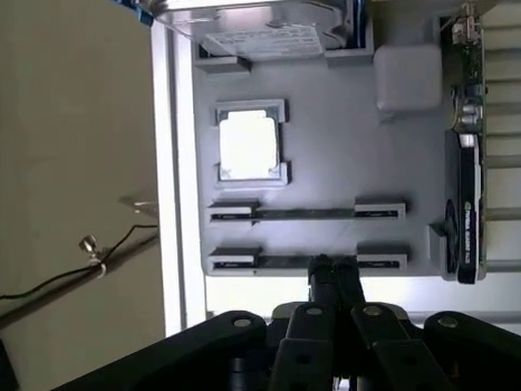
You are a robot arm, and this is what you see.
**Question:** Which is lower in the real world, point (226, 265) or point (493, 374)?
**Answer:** Point (226, 265)

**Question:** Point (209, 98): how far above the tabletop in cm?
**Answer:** Around 0.0 cm

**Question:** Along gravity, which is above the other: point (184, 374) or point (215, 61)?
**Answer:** Point (184, 374)

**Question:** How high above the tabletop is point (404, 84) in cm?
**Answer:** Around 14.2 cm

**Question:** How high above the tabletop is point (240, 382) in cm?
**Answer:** Around 23.9 cm

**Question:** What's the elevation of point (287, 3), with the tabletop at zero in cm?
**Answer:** Around 14.1 cm

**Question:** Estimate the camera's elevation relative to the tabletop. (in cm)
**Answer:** Around 33.4 cm

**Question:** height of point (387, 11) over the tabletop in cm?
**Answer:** Around 0.0 cm

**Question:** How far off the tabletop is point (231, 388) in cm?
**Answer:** Around 23.9 cm

